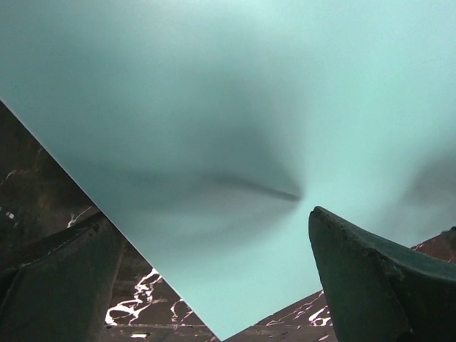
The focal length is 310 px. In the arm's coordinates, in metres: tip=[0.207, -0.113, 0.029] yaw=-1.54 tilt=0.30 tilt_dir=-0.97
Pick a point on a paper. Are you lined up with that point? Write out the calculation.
Paper: at (226, 113)
Spot straight below the gripper: (217, 210)
Error right in the image ≈ 0.005 m
Error up in the image ≈ 0.052 m
Image right, in the arm's axes = (cos(yaw), sin(yaw)) = (cos(-1.54), sin(-1.54)) = (0.031, -1.000)
Image up, in the arm's axes = (-sin(yaw), cos(yaw)) = (1.000, 0.031)
Move = error right * image right + error up * image up = 0.005 * (0.031, -1.000) + 0.052 * (1.000, 0.031) = (0.052, -0.003) m
New position = tip + move = (0.207, -0.113) + (0.052, -0.003) = (0.259, -0.116) m
Distance to move = sqrt(0.052^2 + (-0.003)^2) = 0.052 m
Lined up (within 0.02 m)? 0.052 >= 0.02, so no
